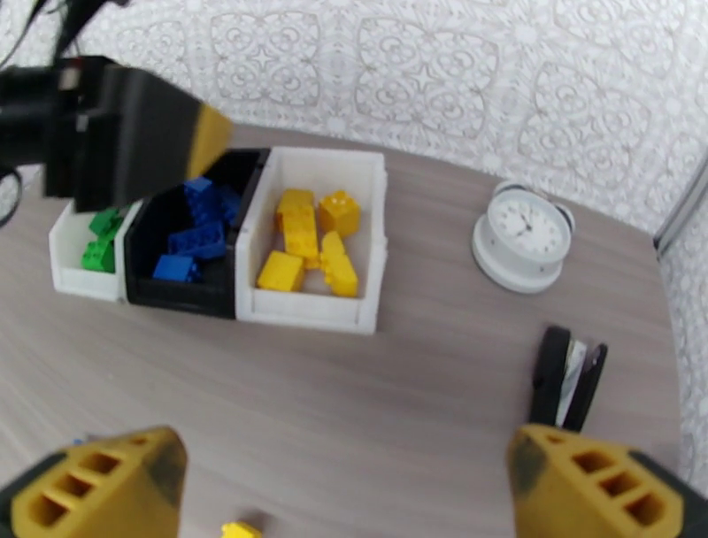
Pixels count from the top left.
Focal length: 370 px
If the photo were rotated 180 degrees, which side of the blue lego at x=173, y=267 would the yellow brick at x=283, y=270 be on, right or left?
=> left
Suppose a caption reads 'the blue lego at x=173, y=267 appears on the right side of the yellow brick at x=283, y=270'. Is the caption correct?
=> no
